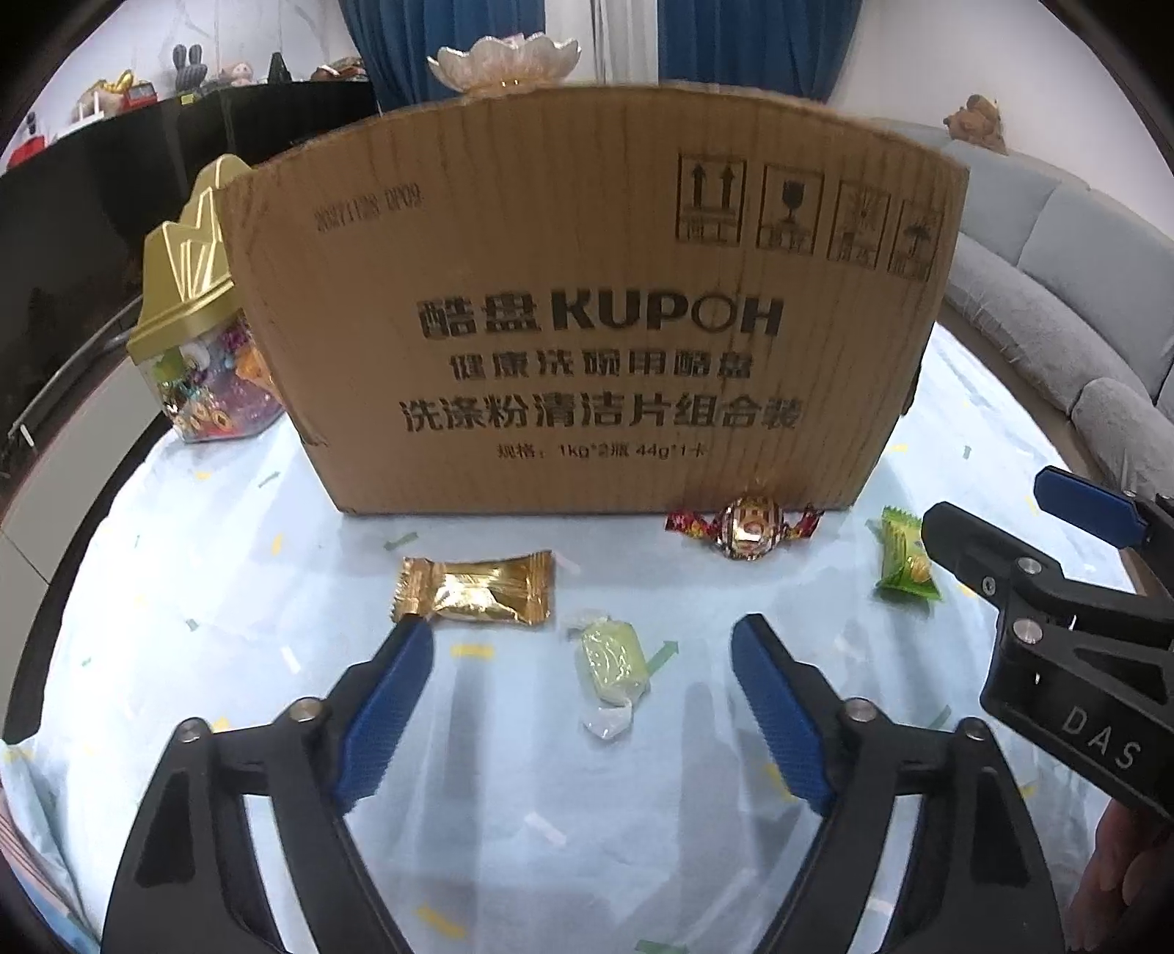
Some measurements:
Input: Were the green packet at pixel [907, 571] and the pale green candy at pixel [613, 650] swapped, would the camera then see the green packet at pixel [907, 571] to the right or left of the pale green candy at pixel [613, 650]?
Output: Left.
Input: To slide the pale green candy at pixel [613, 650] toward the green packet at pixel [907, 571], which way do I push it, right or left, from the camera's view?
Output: Right.
